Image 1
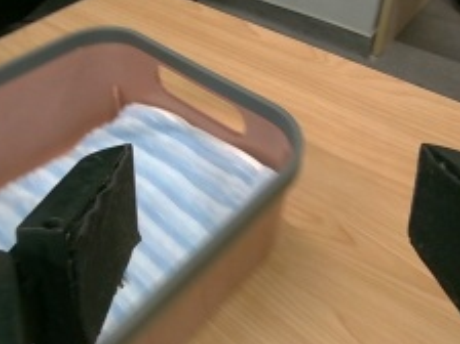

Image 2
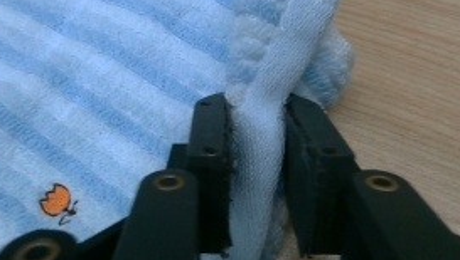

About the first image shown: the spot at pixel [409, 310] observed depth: 0.26m.
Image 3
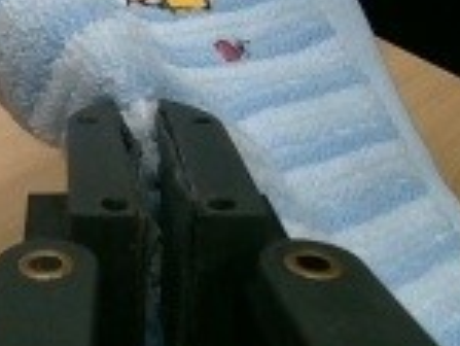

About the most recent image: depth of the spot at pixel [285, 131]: 0.19m.
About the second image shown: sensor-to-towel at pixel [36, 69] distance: 0.11m.
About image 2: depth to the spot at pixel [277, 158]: 0.08m.
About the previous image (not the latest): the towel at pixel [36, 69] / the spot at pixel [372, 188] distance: 0.10m.
